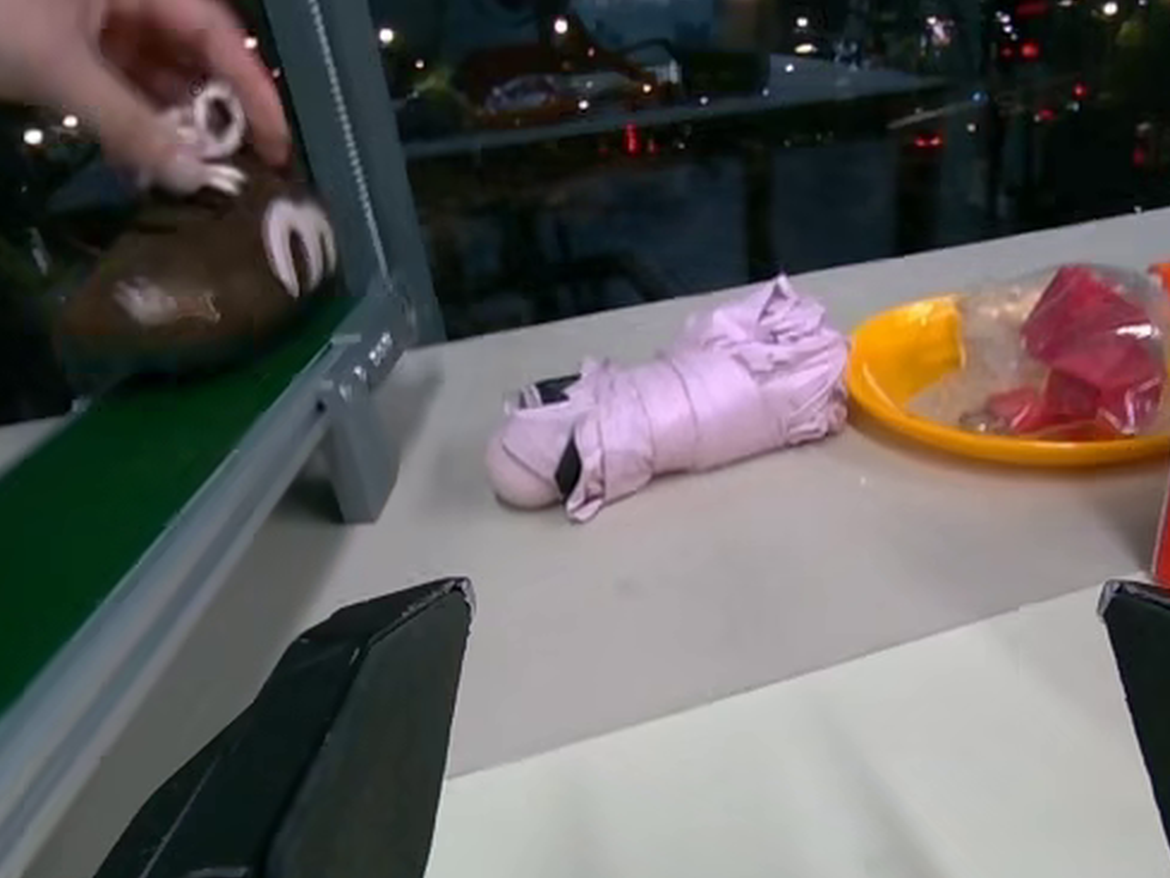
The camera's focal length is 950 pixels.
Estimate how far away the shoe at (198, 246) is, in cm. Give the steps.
Actual size ~ 12.3 cm
Endpoints: (61, 355), (287, 177)
Apparent size = sqrt((287 - 61)**2 + (355 - 177)**2) = 288 px
Distance from the camera = focal length * actual size / apparent size = 950 * 12.3 / 288 = 40.6 cm
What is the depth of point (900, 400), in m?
0.456
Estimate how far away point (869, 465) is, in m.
0.421
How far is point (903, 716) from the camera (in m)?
0.283
